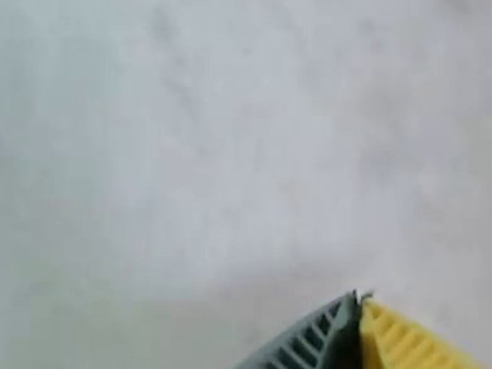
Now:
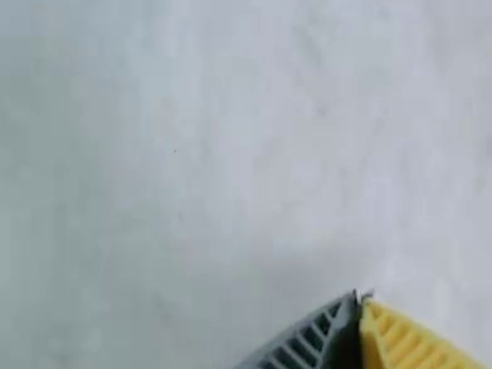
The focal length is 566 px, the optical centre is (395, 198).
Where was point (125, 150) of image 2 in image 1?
[12, 225]
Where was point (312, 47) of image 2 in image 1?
[186, 92]
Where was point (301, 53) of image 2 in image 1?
[175, 100]
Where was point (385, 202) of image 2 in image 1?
[277, 231]
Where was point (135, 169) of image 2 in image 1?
[24, 242]
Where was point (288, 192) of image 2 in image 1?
[180, 237]
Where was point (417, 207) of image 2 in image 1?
[309, 230]
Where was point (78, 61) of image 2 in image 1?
out of view
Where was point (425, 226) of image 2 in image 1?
[320, 247]
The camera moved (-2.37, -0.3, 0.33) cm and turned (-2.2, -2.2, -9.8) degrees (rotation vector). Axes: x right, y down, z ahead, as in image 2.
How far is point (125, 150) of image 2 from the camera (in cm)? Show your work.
Match in image 1: (12, 225)
Lens distortion: small
With the camera's turn undone = (12, 225) rotated by (2.2, 2.2, 9.8) degrees = (45, 141)
Parallax in x = 45 - 125 = -80 px
Pixels from centre = 45 - 395 = -350 px
Depth = (focal length * move right - pixels from centre * move ahead) / parallax = (566 * (-2.37) - (-350) * 0.33) / (-80) = (-1341.42 - (-115.5)) / (-80) = -1225.92 / (-80) = 15.3 cm
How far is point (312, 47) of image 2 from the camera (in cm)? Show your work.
Match in image 1: (186, 92)
Lens distortion: small
With the camera's turn undone = (186, 92) rotated by (2.2, 2.2, 9.8) degrees = (231, 39)
Parallax in x = 231 - 312 = -81 px
Pixels from centre = 231 - 395 = -164 px
Depth = (focal length * move right - pixels from centre * move ahead) / parallax = (566 * (-2.37) - (-164) * 0.33) / (-81) = (-1341.42 - (-54.12)) / (-81) = -1287.3 / (-81) = 15.9 cm
